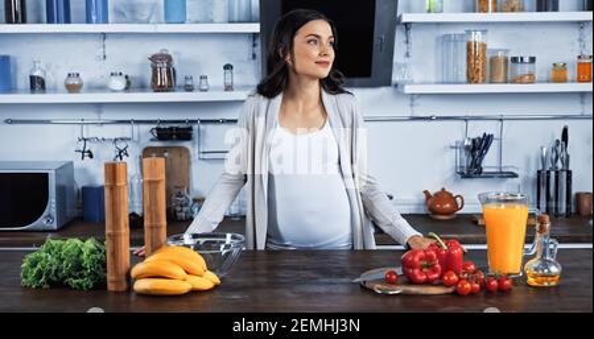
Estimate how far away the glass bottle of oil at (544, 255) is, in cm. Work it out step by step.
Edges: (539, 214), (551, 286)
True size parallel to the image plane ≈ 17.2 cm
Apparent size = √((551 - 539)² + (286 - 214)²) = 73 px
Focal length ≈ 940 px
Distance from the camera = focal length × true size / apparent size = 940 × 17.2 / 73 = 221.5 cm
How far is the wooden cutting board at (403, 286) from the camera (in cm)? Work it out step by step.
Edges: (363, 286), (454, 286)
True size parallel to the image plane ≈ 21.0 cm
Apparent size = 454 - 363 = 91 px
Distance from the camera = focal length × true size / apparent size = 940 × 21.0 / 91 = 216.9 cm
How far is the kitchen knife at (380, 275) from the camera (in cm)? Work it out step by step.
Edges: (353, 279), (402, 273)
True size parallel to the image plane ≈ 12.1 cm
Apparent size = √((402 - 353)² + (279 - 273)²) = 49 px
Distance from the camera = focal length × true size / apparent size = 940 × 12.1 / 49 = 232.1 cm
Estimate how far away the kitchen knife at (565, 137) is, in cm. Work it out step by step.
Edges: (566, 125), (564, 147)
True size parallel to the image plane ≈ 10.9 cm
Apparent size = √((566 - 564)² + (147 - 125)²) = 22 px
Distance from the camera = focal length × true size / apparent size = 940 × 10.9 / 22 = 465.7 cm
